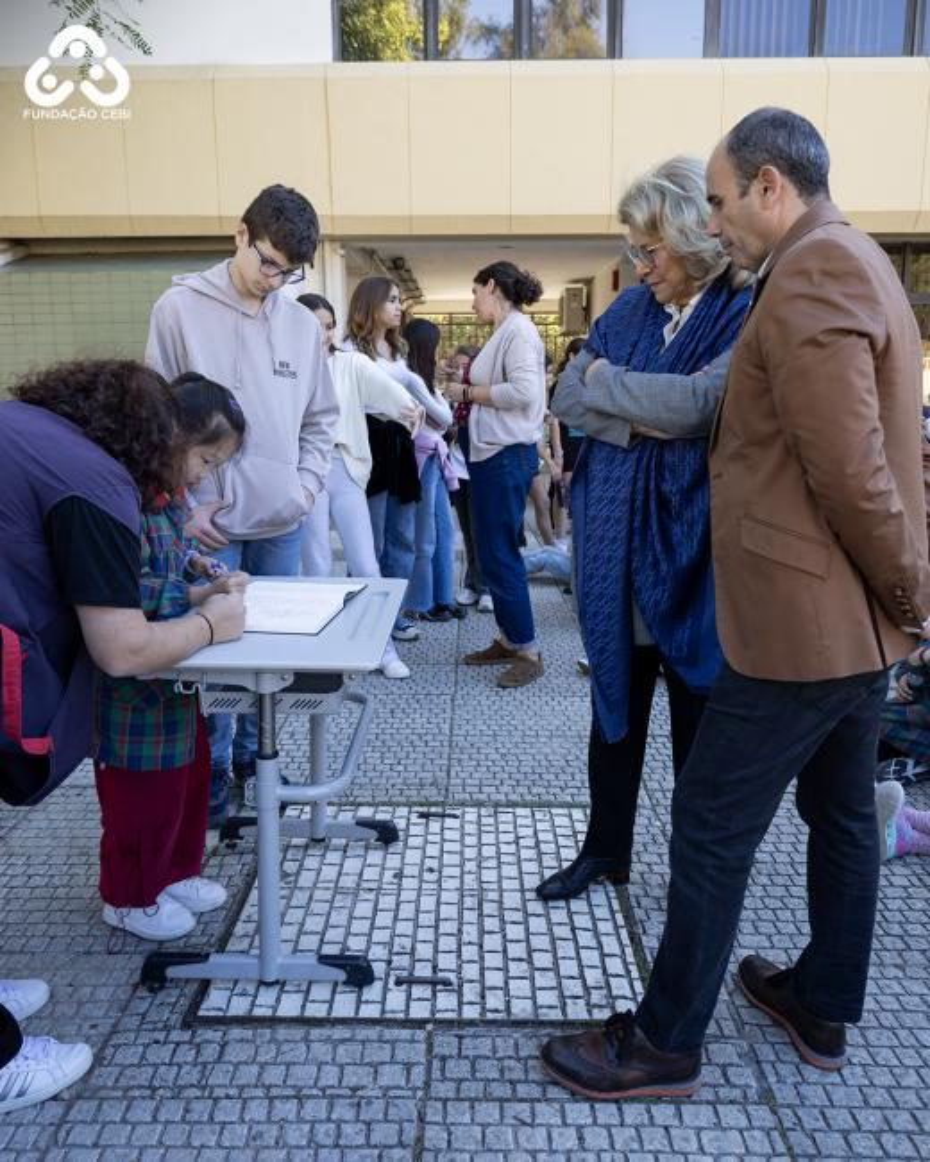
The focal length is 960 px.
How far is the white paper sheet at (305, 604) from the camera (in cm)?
258.2
